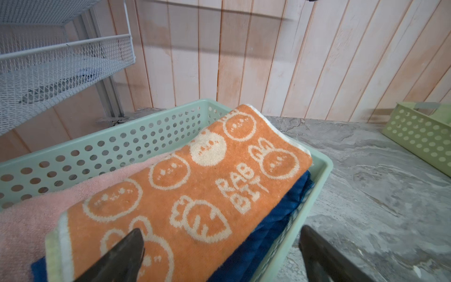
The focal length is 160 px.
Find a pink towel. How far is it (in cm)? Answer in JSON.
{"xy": [35, 213], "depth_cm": 17.3}
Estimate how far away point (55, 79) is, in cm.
19.3
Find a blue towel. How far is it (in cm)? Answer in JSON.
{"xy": [237, 269], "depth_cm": 16.8}
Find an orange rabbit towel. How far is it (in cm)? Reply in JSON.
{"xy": [196, 202], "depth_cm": 16.7}
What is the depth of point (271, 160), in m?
0.211
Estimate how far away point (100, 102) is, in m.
0.406
